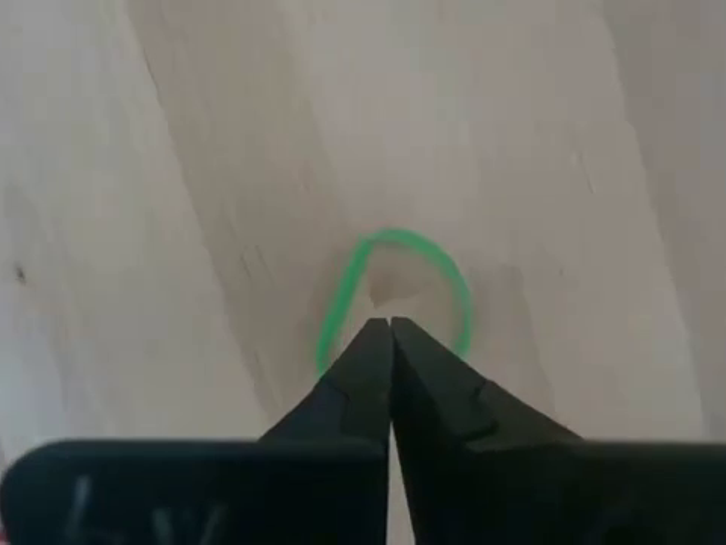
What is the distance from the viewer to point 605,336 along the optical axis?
0.538 feet

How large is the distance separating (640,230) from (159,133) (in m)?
0.158

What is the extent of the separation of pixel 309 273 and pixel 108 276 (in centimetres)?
6.8

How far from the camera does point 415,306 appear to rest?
0.162 meters

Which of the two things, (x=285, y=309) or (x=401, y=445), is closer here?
(x=401, y=445)

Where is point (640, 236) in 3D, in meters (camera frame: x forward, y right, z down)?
(0.161, 0.088, -0.011)

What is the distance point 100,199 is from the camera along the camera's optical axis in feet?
0.519

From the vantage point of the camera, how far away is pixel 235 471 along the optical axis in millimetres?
35

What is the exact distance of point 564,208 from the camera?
0.160 meters

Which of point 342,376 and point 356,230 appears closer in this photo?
point 342,376

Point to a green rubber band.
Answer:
(390, 236)

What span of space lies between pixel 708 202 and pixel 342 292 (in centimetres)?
12.0

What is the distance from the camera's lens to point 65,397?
164 millimetres

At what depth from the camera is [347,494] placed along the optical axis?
0.116 feet

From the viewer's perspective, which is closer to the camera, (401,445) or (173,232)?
(401,445)

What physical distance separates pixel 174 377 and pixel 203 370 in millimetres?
10

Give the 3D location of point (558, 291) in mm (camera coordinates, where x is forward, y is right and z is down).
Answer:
(163, 63, 6)

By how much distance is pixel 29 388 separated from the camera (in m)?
0.164
